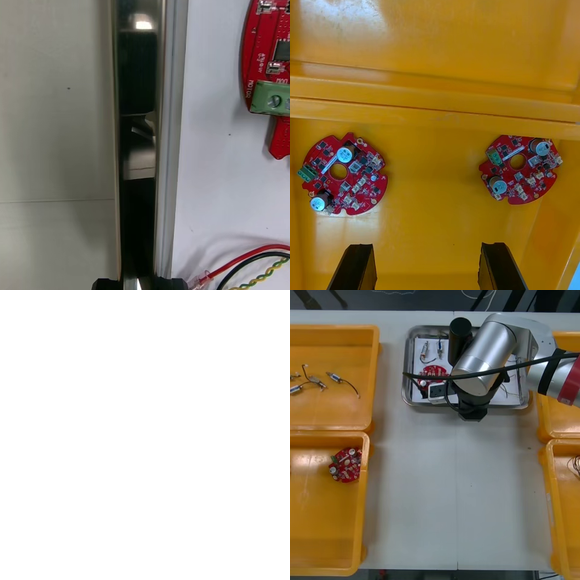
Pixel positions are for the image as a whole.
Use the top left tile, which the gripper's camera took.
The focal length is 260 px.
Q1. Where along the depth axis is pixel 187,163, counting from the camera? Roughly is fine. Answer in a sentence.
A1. Seen from the camera, pixel 187,163 lies at a depth of 11 cm.

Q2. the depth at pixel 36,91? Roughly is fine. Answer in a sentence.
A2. The camera is separated from pixel 36,91 by 9 cm.

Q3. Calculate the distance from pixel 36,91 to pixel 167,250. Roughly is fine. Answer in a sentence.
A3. The segment joining pixel 36,91 and pixel 167,250 has a length of 9 cm.

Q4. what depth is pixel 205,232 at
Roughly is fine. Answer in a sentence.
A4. The estimated depth of pixel 205,232 from the camera is 12 cm.

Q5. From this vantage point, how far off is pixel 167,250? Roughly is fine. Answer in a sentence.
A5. Looking through the camera, pixel 167,250 is about 12 cm away.

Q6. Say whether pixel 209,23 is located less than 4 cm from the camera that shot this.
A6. No.

